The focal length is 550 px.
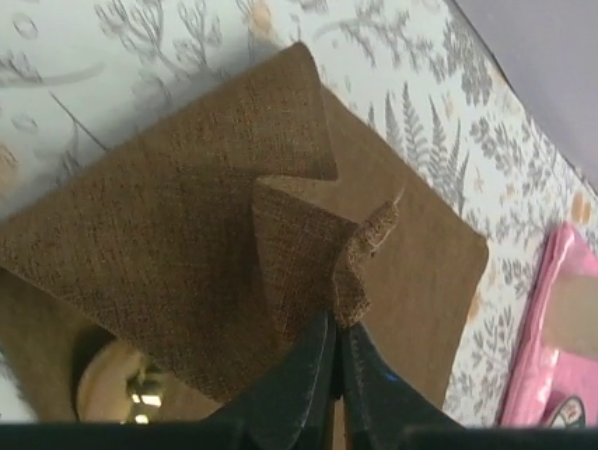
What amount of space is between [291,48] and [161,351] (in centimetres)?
14.0

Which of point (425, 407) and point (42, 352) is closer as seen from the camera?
point (425, 407)

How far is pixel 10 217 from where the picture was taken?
17.7 cm

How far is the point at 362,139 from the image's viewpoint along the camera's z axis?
0.309m

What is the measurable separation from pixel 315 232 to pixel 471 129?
0.963 feet

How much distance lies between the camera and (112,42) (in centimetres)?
20.5

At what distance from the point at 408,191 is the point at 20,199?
0.228 metres

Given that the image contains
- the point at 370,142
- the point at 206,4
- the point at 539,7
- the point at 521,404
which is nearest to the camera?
the point at 206,4

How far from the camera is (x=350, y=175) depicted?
0.304m

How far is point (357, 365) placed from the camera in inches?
3.99

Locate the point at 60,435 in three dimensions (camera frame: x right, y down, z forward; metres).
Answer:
(-0.014, 0.013, 0.034)

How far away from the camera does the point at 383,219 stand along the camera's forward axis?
14.6cm

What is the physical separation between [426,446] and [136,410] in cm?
19.1

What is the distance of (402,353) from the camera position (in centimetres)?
36.4

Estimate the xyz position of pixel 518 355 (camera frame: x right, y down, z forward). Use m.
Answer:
(0.216, 0.127, 0.516)

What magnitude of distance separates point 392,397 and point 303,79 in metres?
0.182

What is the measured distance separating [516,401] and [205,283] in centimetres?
41.7

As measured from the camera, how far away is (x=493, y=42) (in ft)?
1.409

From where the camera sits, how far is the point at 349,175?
30.3 centimetres

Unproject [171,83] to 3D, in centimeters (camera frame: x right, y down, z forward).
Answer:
(-5.0, -5.5, 22.4)

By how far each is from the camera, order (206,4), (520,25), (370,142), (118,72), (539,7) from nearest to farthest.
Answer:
(118,72) < (206,4) < (370,142) < (539,7) < (520,25)

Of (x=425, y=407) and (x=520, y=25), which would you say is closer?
(x=425, y=407)

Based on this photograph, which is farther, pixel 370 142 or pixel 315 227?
pixel 370 142
